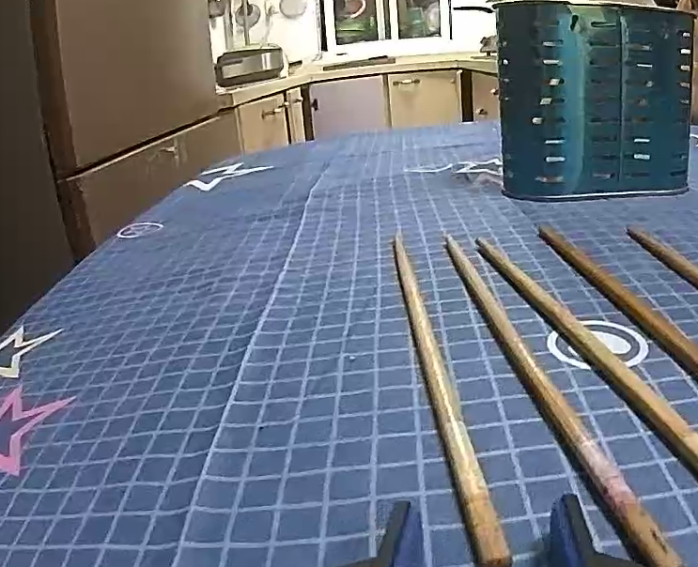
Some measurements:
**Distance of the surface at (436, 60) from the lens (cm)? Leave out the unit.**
285.6

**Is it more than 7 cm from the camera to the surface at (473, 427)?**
yes

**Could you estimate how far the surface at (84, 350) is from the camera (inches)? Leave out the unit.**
10.5

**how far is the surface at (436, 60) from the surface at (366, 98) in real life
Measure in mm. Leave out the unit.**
408

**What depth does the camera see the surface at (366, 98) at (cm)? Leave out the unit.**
295.8

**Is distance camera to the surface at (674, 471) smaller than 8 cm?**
no

